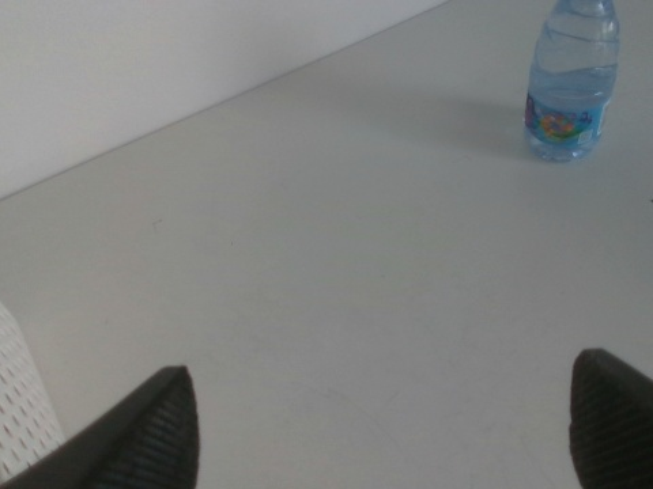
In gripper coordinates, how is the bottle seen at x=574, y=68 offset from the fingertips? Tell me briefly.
Go 144 mm right, 31 mm up and 360 mm forward.
